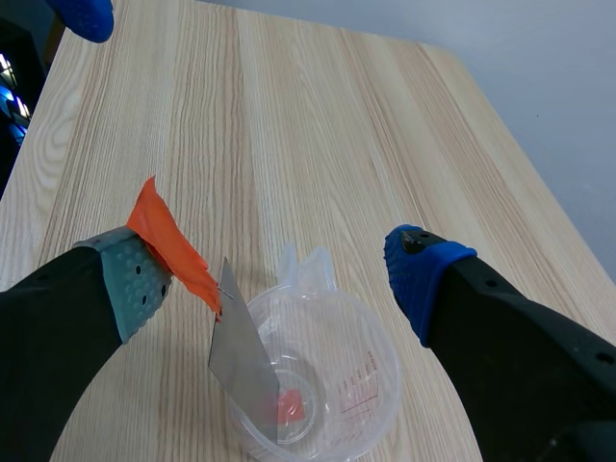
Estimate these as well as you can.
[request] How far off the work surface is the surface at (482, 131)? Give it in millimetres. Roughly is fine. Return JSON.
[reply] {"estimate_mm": 0}
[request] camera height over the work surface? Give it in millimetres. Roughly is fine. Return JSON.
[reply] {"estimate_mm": 279}
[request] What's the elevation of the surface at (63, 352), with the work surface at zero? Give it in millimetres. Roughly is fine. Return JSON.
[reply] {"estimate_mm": 184}
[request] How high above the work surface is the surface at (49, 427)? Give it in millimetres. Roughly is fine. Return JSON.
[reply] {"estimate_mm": 178}
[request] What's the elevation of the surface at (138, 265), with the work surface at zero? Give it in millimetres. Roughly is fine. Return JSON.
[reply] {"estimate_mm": 175}
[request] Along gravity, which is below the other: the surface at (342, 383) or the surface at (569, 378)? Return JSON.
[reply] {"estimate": "surface at (342, 383)"}
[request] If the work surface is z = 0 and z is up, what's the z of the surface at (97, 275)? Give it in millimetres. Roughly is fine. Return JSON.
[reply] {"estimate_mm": 186}
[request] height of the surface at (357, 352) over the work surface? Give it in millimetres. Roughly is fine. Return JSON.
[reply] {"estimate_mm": 54}
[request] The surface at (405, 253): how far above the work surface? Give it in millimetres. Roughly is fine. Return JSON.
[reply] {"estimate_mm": 193}
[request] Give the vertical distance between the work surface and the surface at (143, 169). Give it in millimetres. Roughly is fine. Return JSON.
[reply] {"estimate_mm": 0}
